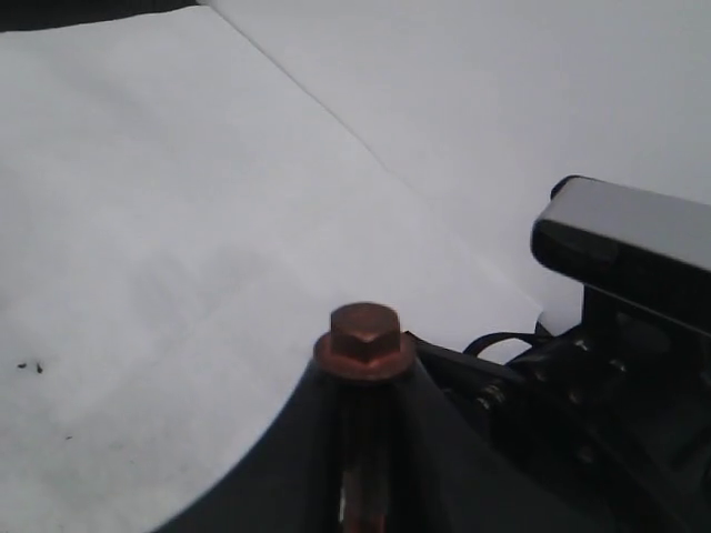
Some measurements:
distance from the point at (478, 364) to the copper-coloured hex-head bolt at (364, 337) in cm? Roughly is fine. Write numbers in words.
=> ten centimetres
Measured from the camera, is the point at (21, 97) farther than the copper-coloured hex-head bolt at (364, 337)? Yes or no?
=> yes
So how far away from us is the point at (439, 496) in this picture in cm? Roughly is fine. Write numbers in words.
=> seven centimetres
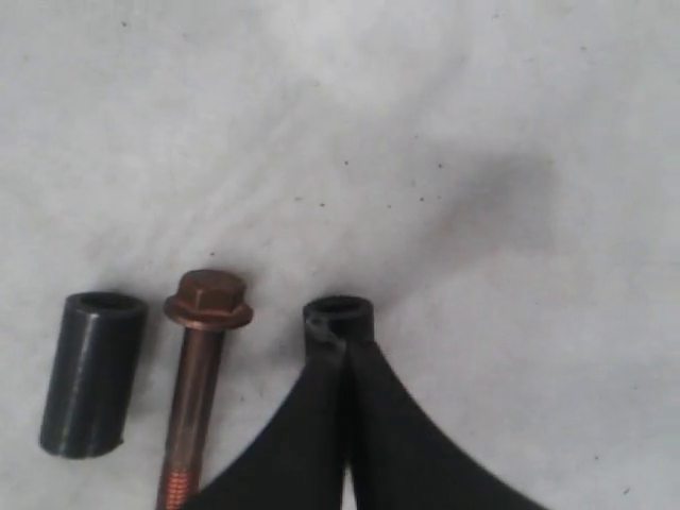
distance from the point at (106, 310) to the copper bolt at (203, 384) in cm? Roughly is fine. Write numbers in words.
=> three centimetres
So how far away from us is the copper bolt at (203, 384) in this picture in cm? Roughly is fine. Write numbers in words.
=> thirteen centimetres
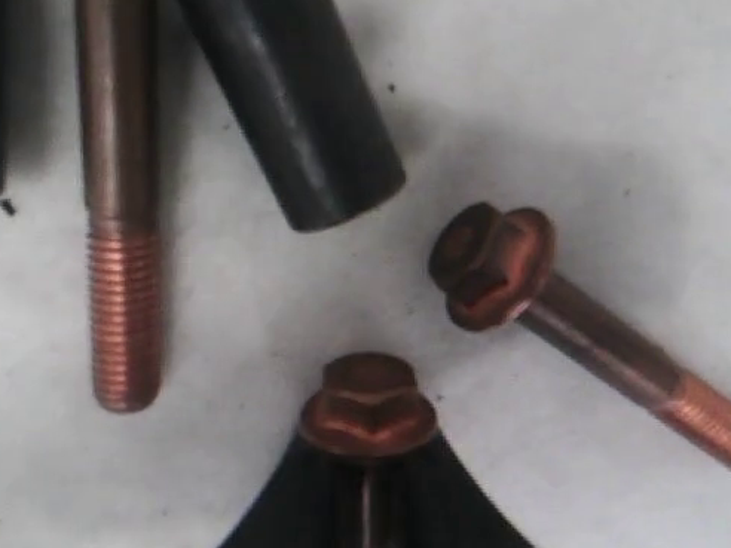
distance from the point at (245, 291) to the copper bolt at (369, 410) in cm? Roughly is fine. Write numbers in words.
=> three centimetres
So how far away from us is the copper bolt at (369, 410) in this picture in cm? Roughly is fine. Write numbers in words.
=> eleven centimetres
